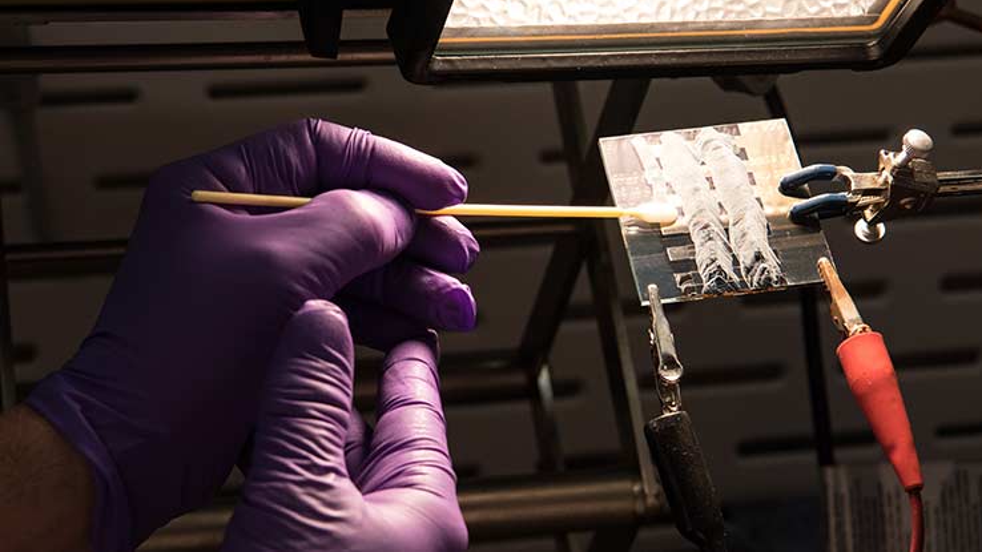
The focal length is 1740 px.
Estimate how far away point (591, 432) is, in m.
0.797
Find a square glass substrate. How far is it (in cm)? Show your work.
Pixel: (708, 205)
Edge pixels: (602, 154), (815, 261)
Size in the image = √((815 − 602)² + (261 − 154)²) = 238 px
Physical size ≈ 7.5 cm
Distance from the camera = focal length × physical size ÷ size in the image = 1740 × 7.5 ÷ 238 = 54.8 cm
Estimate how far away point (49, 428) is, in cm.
52.6
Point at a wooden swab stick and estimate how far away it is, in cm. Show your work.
Pixel: (458, 210)
Edge pixels: (190, 194), (677, 214)
Size in the image = √((677 − 190)² + (214 − 194)²) = 487 px
Physical size ≈ 14.9 cm
Distance from the camera = focal length × physical size ÷ size in the image = 1740 × 14.9 ÷ 487 = 53.2 cm
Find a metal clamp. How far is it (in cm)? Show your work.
Pixel: (869, 188)
Edge pixels: (789, 209), (936, 172)
Size in the image = √((936 − 789)² + (209 − 172)²) = 152 px
Physical size ≈ 4.7 cm
Distance from the camera = focal length × physical size ÷ size in the image = 1740 × 4.7 ÷ 152 = 53.8 cm
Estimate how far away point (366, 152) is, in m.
0.551
